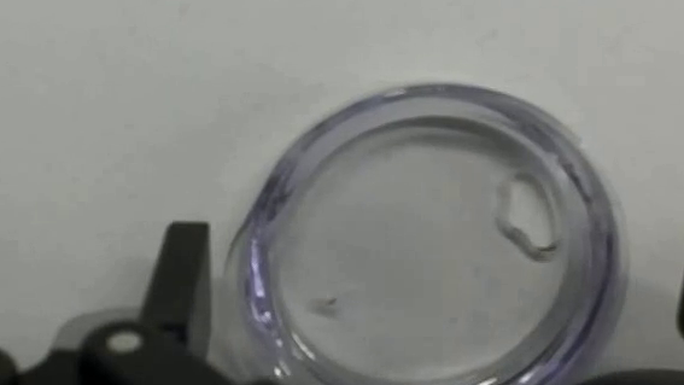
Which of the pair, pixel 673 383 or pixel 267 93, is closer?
pixel 267 93

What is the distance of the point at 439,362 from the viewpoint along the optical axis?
0.659ft

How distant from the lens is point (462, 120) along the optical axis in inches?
7.24

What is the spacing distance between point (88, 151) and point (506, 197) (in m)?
0.09

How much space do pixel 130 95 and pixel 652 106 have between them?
10.7 cm

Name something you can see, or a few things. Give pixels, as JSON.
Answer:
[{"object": "clear round lid", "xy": [419, 263]}]

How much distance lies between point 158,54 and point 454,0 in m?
0.06

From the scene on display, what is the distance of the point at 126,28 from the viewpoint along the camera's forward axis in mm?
173

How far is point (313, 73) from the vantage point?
0.18m

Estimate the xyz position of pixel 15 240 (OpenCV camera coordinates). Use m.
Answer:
(-0.070, 0.010, 0.184)

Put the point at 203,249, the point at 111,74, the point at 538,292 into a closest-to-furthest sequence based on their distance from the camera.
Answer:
1. the point at 203,249
2. the point at 111,74
3. the point at 538,292

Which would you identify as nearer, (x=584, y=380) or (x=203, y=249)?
(x=203, y=249)

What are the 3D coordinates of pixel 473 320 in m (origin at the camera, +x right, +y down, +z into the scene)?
(0.028, 0.028, 0.198)

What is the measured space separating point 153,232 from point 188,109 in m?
0.03

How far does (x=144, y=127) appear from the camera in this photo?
0.587 feet

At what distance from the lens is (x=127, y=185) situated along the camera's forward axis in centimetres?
18.2

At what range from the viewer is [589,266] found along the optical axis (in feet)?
0.64

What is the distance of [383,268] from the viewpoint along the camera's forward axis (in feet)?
0.63
